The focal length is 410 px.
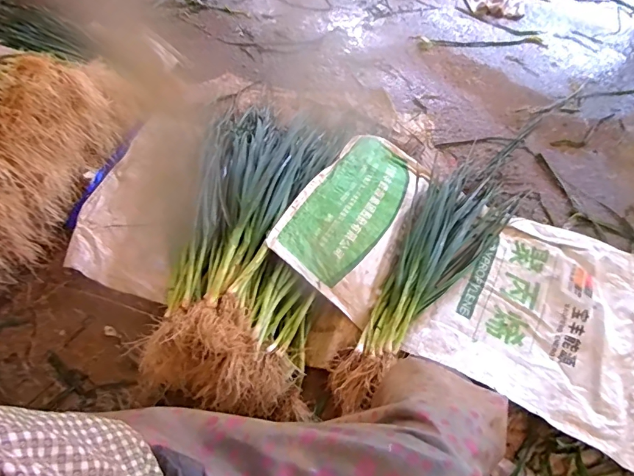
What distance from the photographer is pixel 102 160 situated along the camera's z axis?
1.144 meters

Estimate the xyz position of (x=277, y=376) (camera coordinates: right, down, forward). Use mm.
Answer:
(-74, 258, 757)

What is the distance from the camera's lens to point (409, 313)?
2.880 feet

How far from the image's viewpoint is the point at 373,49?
161.5cm

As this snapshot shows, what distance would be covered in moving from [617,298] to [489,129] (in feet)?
2.102

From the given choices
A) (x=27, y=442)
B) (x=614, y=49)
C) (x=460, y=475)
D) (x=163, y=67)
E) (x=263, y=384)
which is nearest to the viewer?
(x=27, y=442)

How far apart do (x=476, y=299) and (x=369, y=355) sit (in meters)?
0.326

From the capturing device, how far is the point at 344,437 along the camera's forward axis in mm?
425

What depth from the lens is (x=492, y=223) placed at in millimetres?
1090

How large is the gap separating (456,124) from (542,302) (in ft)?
2.184

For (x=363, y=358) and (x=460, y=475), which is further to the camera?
(x=363, y=358)

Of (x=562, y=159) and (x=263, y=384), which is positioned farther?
(x=562, y=159)

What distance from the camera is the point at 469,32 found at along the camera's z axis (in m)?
1.714

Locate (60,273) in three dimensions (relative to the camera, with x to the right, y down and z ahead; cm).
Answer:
(-62.5, 8.5, 99.0)

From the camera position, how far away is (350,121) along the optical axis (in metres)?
1.310

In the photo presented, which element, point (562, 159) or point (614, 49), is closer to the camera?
point (562, 159)

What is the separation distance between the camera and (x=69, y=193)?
103.4 centimetres

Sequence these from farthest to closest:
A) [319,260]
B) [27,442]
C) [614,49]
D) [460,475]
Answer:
[614,49], [319,260], [460,475], [27,442]

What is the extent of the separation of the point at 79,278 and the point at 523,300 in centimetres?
107.7

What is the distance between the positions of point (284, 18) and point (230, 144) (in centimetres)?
92.1

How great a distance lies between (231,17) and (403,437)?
5.866 feet

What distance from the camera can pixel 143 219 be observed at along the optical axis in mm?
1088

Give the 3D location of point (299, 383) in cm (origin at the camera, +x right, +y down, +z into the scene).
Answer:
(-3.6, 29.2, 81.5)
